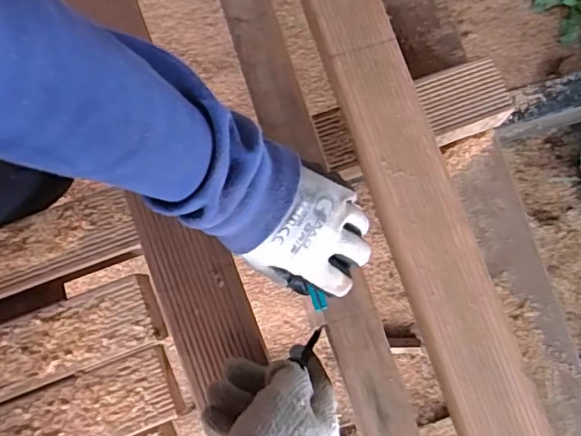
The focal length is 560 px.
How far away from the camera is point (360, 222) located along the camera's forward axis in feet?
1.432

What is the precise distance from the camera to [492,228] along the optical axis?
0.592 meters

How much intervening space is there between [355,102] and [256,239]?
197 mm

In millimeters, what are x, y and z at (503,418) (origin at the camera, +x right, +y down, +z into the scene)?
(181, 171, 464)

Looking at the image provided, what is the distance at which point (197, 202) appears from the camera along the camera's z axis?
36.5 cm

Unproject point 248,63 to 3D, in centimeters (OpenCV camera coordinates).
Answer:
(-3.8, -14.0, 50.6)

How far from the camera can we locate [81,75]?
25.8 cm

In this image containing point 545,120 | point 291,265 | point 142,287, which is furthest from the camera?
point 545,120

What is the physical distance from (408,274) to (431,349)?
6.9 cm

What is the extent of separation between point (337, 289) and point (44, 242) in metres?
0.308

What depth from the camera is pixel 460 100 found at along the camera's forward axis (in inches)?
22.69

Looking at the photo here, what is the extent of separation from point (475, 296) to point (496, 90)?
0.229m

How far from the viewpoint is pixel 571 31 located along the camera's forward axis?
1595 millimetres

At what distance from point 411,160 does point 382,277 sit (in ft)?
3.296

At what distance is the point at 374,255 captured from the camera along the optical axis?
4.881ft

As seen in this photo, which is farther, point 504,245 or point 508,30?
point 508,30

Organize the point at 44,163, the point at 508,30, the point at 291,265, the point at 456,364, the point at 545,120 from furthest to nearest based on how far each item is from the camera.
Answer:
1. the point at 508,30
2. the point at 545,120
3. the point at 456,364
4. the point at 291,265
5. the point at 44,163

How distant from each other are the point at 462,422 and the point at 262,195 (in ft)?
0.872

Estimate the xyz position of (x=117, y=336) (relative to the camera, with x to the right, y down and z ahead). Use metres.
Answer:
(-0.163, 0.111, 0.533)

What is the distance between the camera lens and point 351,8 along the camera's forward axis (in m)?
0.545

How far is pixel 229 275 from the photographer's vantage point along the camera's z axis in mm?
494

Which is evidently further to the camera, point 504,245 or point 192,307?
point 504,245
